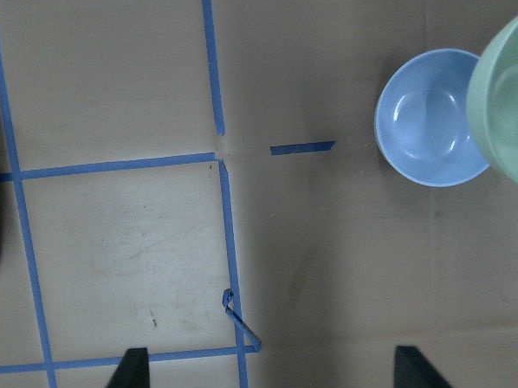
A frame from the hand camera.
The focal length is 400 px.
Considering the blue bowl at 424,139 and the pale mint-green bowl at 486,119, the one nearest the gripper tips turns out to be the pale mint-green bowl.
